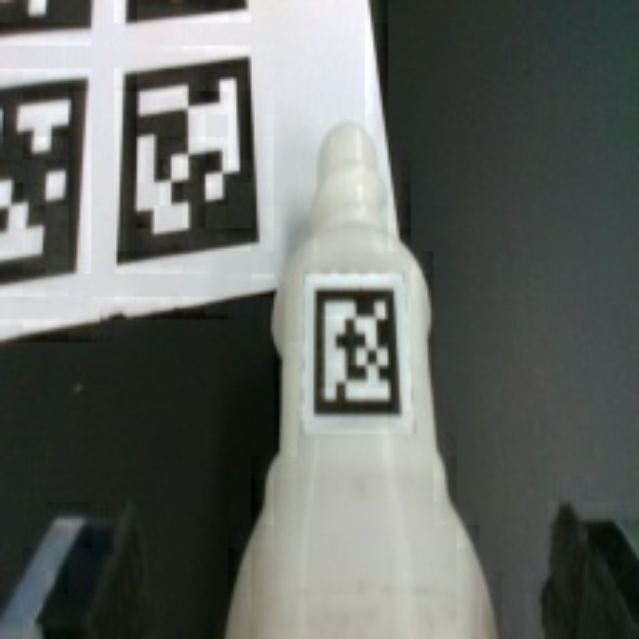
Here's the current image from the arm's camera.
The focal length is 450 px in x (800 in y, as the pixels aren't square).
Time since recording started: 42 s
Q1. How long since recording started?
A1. 42 seconds

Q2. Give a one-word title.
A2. Markers

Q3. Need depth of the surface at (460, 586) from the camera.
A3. 3.3 inches

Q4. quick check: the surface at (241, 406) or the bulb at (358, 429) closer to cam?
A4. the bulb at (358, 429)

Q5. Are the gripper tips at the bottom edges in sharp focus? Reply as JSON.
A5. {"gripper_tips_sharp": false}

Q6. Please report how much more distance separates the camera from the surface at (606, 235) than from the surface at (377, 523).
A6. 3.3 inches

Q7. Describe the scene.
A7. A pale, glossy, bulb-shaped object with a narrow tip lies on a dark surface, with a small black-and-white square-patterned marker stuck on it. A white sheet printed with larger markers of the same kind is at the upper left. Blurry dark gripper fingertips show at the lower left and right edges.

